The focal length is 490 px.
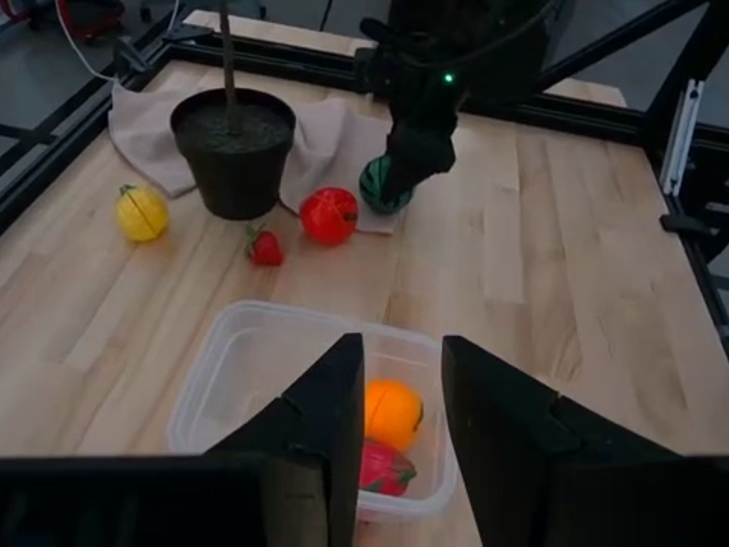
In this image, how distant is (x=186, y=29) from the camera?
771 mm

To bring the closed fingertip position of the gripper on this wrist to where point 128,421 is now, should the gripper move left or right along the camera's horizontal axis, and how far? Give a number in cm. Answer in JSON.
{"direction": "left", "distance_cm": 18.9}

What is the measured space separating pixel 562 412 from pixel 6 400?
43.2 centimetres

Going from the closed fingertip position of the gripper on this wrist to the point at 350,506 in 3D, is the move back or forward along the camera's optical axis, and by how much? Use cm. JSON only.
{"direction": "back", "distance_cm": 2.8}

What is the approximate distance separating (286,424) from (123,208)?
0.468 m

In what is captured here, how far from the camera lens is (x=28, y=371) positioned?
386 mm

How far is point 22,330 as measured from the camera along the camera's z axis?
1.343 feet

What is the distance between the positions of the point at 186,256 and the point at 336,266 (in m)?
0.150

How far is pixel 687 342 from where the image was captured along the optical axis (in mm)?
492

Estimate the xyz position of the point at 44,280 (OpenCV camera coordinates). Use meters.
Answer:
(-0.293, 0.006, 0.445)

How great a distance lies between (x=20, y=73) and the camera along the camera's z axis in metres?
2.173

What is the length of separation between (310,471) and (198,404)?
0.283m

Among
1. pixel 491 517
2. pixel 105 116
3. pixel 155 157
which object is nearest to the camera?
pixel 491 517

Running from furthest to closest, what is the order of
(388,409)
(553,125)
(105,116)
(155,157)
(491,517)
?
(553,125), (105,116), (155,157), (388,409), (491,517)

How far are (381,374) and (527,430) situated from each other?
0.351 metres

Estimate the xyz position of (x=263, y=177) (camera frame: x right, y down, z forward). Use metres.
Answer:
(-0.100, -0.095, 0.488)

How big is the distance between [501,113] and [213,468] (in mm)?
773

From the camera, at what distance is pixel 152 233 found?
1.574ft

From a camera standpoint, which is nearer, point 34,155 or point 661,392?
point 661,392

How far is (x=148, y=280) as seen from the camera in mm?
460

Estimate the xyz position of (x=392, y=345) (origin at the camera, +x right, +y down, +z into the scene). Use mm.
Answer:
(20, 52, 357)

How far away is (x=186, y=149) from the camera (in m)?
0.459

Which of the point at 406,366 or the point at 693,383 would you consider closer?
the point at 406,366

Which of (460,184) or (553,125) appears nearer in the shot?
(460,184)

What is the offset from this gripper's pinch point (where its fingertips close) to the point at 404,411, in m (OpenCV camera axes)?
(0.020, 0.078, 0.242)

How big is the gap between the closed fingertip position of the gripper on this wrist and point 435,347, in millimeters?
245

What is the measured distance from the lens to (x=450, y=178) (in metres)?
0.624
